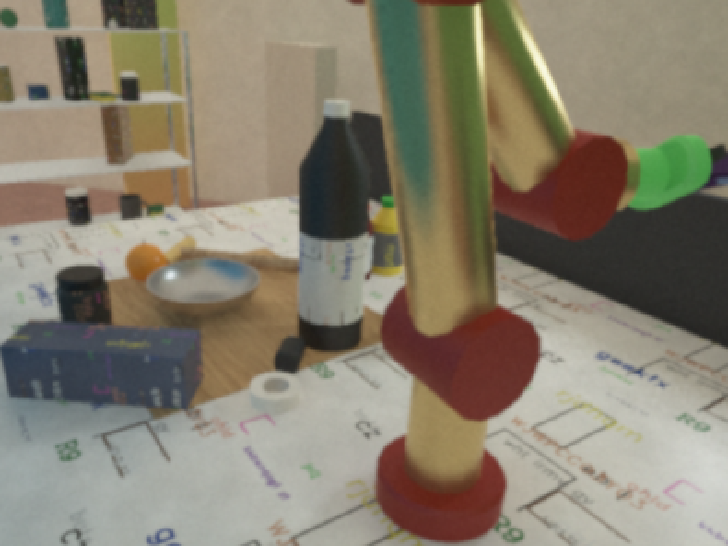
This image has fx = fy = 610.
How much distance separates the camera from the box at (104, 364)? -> The box at (104, 364) appears at a camera distance of 25.4 in.
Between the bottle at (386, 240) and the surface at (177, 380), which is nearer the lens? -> Of the surface at (177, 380) and the bottle at (386, 240), the shallower in depth is the surface at (177, 380).
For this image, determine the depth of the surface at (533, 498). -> The distance from the camera to the surface at (533, 498) comes out to 22.6 in.
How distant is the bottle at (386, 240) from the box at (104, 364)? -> In the real scene, the box at (104, 364) and the bottle at (386, 240) are separated by 20.5 in, point to point.
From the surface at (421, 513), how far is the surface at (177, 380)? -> The distance of the surface at (421, 513) from the surface at (177, 380) is about 11.8 in.
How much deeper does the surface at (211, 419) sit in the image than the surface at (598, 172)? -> Behind the surface at (598, 172), at a greater camera distance, sits the surface at (211, 419), by 5.1 in.
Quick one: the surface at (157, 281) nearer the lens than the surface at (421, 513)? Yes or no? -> no
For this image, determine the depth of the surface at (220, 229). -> The distance from the camera to the surface at (220, 229) is 48.8 in.
